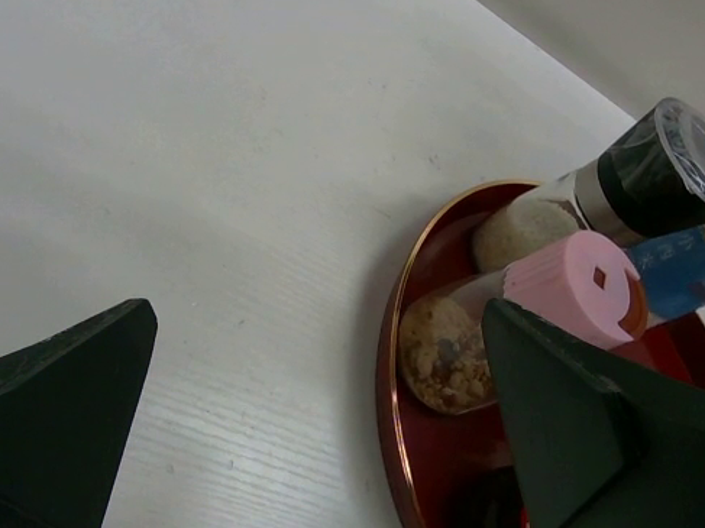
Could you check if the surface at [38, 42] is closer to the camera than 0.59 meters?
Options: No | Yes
Yes
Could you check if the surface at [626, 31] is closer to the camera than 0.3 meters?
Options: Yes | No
No
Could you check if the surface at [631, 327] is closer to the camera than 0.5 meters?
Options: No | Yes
Yes
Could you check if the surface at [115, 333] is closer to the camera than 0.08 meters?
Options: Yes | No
No
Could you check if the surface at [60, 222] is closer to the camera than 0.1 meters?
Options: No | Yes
No
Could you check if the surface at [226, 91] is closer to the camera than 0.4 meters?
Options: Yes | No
Yes
